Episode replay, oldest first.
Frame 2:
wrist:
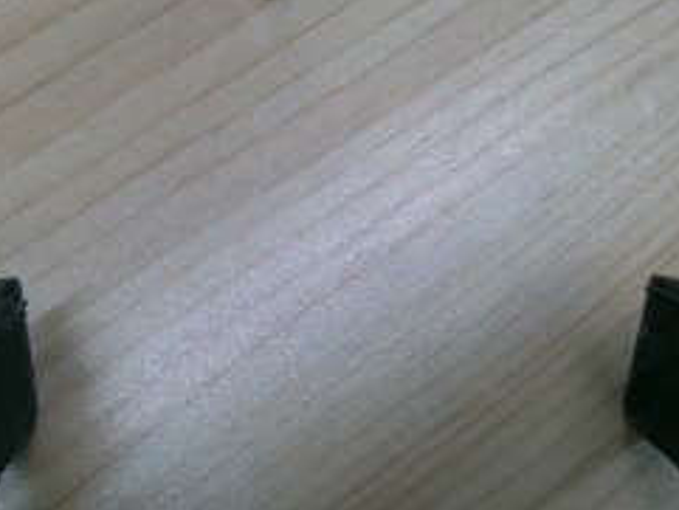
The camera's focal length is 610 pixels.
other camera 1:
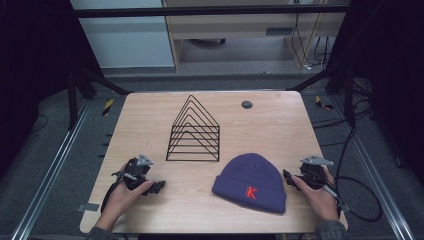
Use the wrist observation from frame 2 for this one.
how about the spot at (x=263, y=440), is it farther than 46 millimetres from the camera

yes

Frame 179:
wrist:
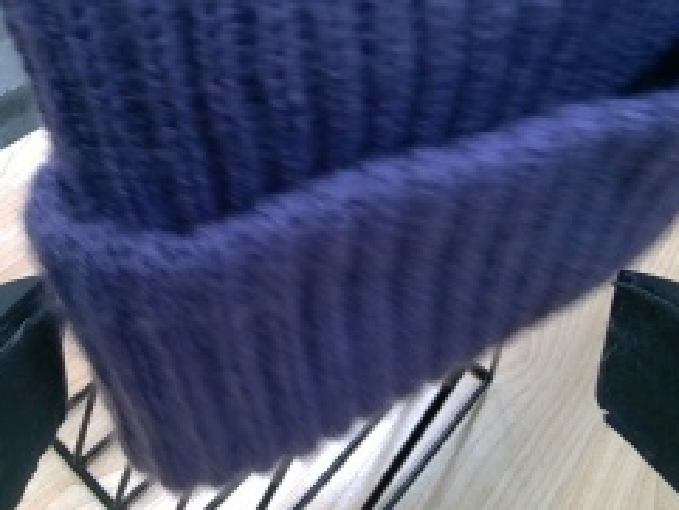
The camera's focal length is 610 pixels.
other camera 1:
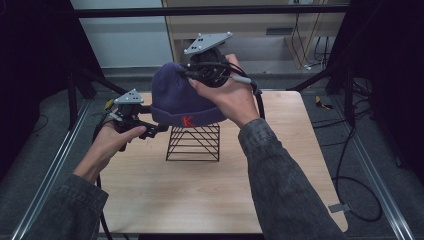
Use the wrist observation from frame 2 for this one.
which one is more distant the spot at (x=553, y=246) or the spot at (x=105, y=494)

The spot at (x=553, y=246) is the farther one.

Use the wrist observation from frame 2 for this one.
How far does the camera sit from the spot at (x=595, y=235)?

Roughly 111 millimetres.

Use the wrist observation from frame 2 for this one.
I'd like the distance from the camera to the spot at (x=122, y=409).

About 94 millimetres.

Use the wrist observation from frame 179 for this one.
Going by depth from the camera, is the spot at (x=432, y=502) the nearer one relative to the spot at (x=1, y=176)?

yes

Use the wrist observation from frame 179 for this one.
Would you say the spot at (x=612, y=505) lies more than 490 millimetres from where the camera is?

no

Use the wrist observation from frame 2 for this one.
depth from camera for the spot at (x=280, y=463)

I'd estimate 94 millimetres.

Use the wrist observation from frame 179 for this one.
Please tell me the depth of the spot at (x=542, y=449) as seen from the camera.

About 334 millimetres.

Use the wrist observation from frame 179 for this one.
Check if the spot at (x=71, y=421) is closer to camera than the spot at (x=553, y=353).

yes

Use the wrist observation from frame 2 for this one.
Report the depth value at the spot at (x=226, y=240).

Somewhere near 104 millimetres.

